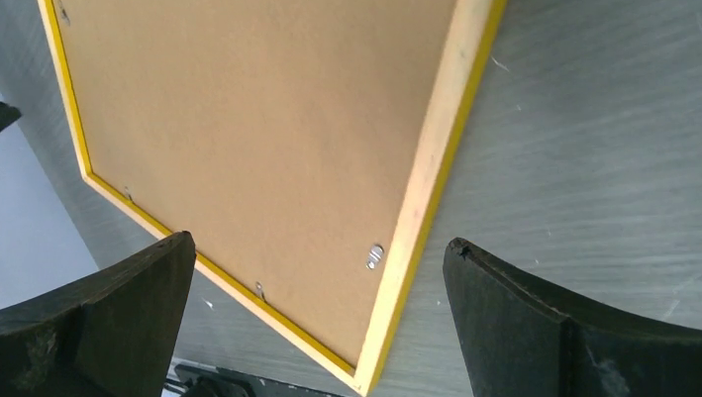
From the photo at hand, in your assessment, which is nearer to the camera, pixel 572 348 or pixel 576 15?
pixel 572 348

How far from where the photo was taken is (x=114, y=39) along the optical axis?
1.261 ft

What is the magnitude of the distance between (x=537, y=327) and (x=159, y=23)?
0.355 metres

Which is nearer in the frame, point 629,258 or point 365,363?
point 629,258

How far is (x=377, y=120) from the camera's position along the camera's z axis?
25.5cm

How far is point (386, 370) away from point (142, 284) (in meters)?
0.286

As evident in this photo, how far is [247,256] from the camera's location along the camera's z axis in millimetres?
405

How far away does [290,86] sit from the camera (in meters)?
0.283

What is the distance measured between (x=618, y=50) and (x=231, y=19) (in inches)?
9.04

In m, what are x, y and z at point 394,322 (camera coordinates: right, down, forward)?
(0.031, 0.090, 0.316)

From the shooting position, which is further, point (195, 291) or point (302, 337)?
point (195, 291)

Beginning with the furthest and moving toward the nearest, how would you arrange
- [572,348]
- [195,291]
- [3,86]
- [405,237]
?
1. [3,86]
2. [195,291]
3. [405,237]
4. [572,348]

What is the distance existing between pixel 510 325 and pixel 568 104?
133mm

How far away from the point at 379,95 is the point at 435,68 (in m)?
0.037

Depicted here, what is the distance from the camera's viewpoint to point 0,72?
59.4cm

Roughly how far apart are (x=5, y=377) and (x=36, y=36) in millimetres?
571

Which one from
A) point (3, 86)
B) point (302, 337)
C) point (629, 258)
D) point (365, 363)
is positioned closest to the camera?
point (629, 258)

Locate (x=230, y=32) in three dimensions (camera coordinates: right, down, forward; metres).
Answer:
(-0.085, -0.117, 0.294)

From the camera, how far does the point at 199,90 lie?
13.43 inches

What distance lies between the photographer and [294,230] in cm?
34.6

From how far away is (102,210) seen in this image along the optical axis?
57.8 centimetres

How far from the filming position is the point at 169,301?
124mm

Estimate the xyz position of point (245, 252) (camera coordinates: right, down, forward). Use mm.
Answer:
(-101, 52, 404)
